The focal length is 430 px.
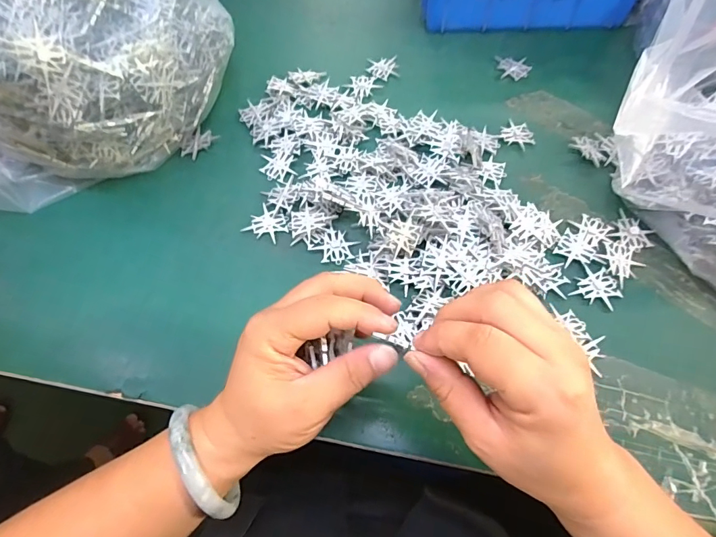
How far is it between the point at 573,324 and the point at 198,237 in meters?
0.312

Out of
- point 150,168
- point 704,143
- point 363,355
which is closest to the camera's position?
point 363,355

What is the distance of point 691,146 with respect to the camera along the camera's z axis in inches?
13.75

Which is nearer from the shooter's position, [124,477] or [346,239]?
[124,477]

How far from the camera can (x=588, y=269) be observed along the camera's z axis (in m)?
0.346

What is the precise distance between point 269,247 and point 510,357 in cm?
23.8

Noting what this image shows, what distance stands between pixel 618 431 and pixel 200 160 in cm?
41.3

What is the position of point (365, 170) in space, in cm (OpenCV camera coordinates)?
(0.6, -8.9, 38.8)

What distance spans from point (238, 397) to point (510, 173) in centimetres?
30.7

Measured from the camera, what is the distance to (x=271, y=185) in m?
0.393

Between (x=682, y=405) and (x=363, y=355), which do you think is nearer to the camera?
(x=363, y=355)

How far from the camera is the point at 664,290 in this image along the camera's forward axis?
34.0 cm

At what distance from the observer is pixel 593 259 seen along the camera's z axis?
13.73 inches

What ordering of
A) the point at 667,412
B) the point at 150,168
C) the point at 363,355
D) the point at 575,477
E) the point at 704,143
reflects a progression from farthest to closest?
the point at 150,168, the point at 704,143, the point at 667,412, the point at 363,355, the point at 575,477

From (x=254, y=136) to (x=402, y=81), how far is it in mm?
168

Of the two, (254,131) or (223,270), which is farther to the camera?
(254,131)

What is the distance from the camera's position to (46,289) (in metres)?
0.345

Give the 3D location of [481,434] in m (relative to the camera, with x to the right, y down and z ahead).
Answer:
(0.058, 0.078, 0.201)

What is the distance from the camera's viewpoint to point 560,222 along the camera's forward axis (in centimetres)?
36.3

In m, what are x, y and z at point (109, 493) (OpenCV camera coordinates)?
(-0.134, 0.121, 0.230)

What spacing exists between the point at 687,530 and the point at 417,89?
0.409 m

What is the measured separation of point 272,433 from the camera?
22.0 cm

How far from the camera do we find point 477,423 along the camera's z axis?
0.202 metres
